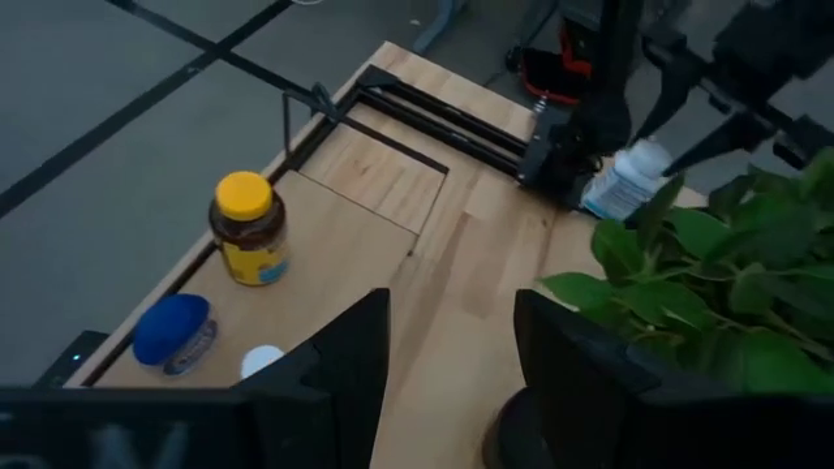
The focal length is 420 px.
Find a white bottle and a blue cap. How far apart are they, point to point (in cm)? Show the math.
White bottle: pixel (623, 186), depth ≈ 41.7 cm
Blue cap: pixel (172, 319), depth ≈ 35.5 cm
Difference in the image plane ≈ 42.9 cm
Depth difference = 41.7 - 35.5 = 6.2 cm
Total distance = √(difference in the image plane² + depth difference²) = √(42.9² + 6.2²) = 43.3 cm
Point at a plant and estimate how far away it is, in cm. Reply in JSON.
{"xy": [713, 295], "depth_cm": 19.0}
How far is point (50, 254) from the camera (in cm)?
128.6
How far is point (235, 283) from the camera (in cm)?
47.6
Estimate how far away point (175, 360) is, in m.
0.375
